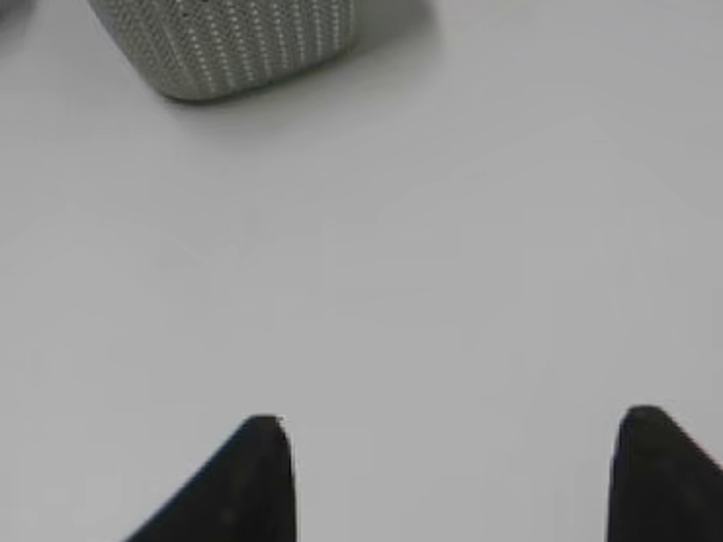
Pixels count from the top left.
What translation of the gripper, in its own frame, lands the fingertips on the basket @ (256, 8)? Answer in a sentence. Your fingertips get to the basket @ (256, 8) if you move the hand 8.7 centimeters left, 0.3 centimeters up and 36.7 centimeters forward.
